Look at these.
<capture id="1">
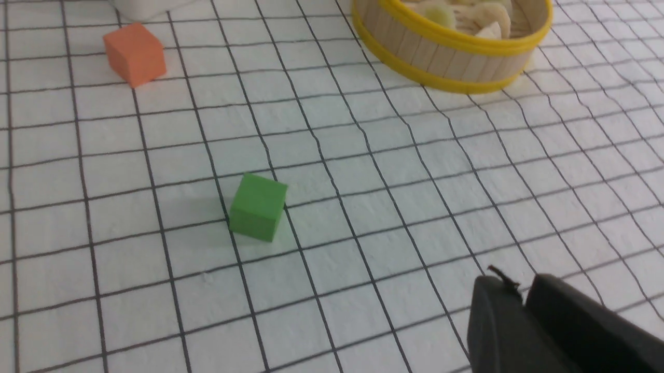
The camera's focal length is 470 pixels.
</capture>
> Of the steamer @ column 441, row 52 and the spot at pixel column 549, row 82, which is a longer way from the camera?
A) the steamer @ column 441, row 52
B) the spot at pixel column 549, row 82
B
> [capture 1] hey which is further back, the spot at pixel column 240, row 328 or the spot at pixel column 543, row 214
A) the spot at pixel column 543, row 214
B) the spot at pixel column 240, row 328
A
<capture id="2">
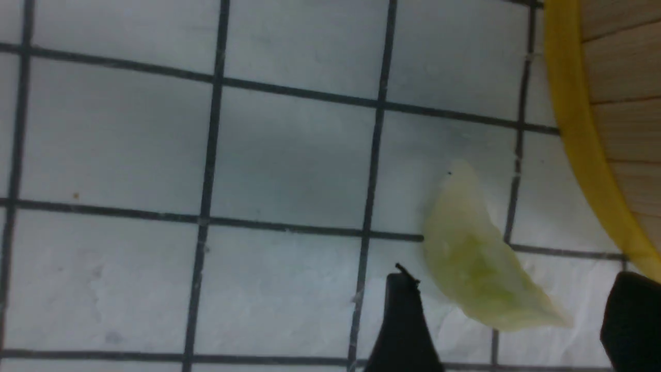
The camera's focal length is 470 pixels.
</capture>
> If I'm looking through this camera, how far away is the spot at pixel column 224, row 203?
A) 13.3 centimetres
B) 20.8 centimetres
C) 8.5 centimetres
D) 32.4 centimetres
A
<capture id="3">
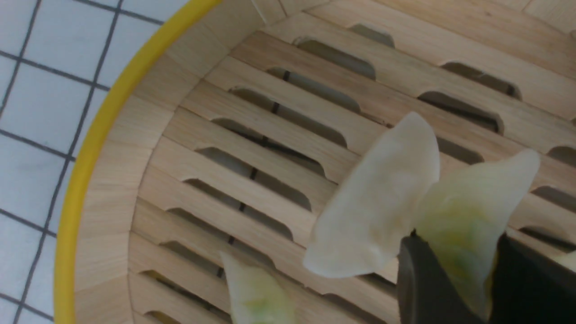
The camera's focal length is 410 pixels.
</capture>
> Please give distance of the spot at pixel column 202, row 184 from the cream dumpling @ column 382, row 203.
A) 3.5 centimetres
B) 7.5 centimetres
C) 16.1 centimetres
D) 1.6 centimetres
B
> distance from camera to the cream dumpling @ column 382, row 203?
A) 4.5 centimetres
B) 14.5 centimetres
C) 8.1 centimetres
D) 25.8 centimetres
B
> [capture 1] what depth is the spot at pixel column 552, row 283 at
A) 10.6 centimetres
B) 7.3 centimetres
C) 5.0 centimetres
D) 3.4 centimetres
A
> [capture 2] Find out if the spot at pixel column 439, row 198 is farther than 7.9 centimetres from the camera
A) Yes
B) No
A
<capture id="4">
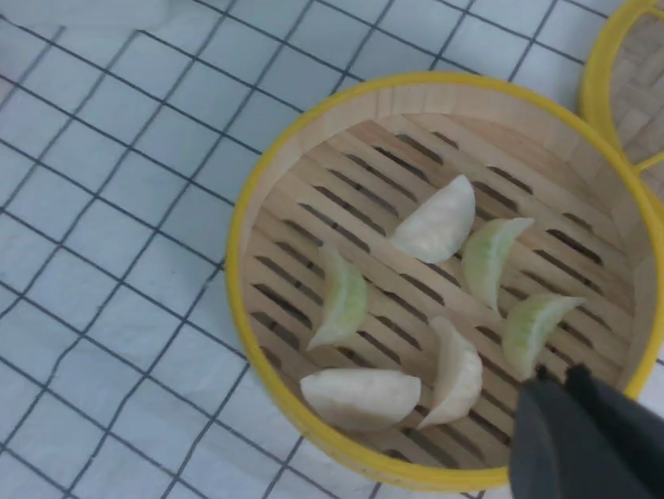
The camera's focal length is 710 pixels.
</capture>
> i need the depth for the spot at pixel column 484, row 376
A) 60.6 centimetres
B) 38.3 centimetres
B
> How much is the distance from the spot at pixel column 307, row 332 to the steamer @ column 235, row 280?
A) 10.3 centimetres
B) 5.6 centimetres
B
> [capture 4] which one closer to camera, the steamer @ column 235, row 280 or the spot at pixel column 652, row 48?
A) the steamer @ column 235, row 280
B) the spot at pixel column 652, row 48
A
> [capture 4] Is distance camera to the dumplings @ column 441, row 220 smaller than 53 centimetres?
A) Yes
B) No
A
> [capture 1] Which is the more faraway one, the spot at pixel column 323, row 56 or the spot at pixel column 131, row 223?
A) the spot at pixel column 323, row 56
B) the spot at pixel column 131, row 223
A
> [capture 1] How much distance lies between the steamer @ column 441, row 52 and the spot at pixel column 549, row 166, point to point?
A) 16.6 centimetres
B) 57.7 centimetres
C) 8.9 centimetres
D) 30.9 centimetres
A
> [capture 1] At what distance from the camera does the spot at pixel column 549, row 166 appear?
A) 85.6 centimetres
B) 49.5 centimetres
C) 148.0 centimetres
B
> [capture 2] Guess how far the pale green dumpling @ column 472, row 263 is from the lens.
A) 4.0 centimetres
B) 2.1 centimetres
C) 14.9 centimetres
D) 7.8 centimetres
C
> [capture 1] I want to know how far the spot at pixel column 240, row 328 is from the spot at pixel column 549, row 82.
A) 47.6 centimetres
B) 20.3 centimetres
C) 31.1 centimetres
A
